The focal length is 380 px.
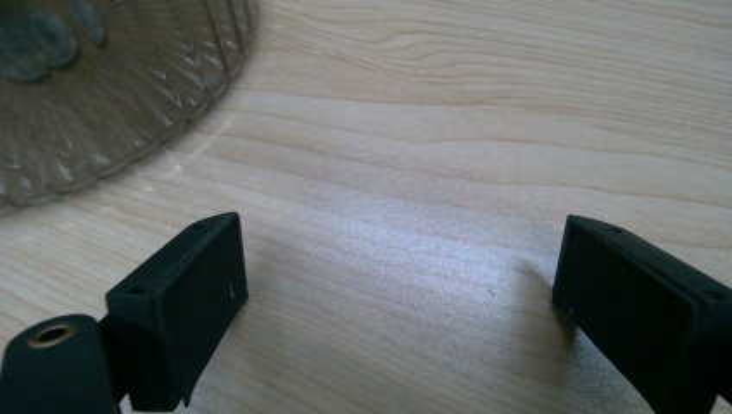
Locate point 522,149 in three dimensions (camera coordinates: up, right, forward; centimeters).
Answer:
(1.9, 5.2, 12.4)

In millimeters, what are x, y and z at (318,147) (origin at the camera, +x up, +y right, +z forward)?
(20, -15, 123)

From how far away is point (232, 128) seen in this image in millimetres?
127

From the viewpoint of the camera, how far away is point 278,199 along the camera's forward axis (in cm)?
11.4

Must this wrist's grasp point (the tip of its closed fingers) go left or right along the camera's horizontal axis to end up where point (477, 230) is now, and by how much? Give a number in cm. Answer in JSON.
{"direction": "right", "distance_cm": 2.4}

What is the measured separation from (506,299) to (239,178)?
3.39 inches

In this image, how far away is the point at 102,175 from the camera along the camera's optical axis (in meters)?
0.113

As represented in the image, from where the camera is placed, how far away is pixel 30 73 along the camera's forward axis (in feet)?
0.270

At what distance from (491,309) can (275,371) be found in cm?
5.7

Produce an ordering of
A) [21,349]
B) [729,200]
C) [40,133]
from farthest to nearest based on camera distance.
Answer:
[729,200] > [40,133] > [21,349]

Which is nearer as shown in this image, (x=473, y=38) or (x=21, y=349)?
(x=21, y=349)

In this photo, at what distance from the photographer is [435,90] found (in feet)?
0.445

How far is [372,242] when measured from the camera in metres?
0.108

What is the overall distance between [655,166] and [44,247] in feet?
0.616

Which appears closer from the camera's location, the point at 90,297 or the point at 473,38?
the point at 90,297

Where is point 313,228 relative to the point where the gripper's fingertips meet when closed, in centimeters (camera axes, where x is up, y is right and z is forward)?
(0.0, -2.4, -0.3)

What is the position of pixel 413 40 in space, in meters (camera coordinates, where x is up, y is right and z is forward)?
(0.066, 0.019, 0.148)

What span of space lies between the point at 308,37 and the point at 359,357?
121mm

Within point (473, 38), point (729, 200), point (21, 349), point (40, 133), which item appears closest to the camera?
point (21, 349)

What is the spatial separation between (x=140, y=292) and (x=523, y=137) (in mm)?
117

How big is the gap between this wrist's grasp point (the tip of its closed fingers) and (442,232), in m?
0.014

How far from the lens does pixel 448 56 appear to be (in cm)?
14.4

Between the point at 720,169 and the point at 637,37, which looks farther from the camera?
the point at 637,37

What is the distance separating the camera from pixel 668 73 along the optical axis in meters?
0.140

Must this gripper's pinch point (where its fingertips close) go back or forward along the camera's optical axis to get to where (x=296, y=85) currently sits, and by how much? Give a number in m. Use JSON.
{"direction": "forward", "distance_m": 0.024}

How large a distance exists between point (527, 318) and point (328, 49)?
117mm

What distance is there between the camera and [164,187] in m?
0.116
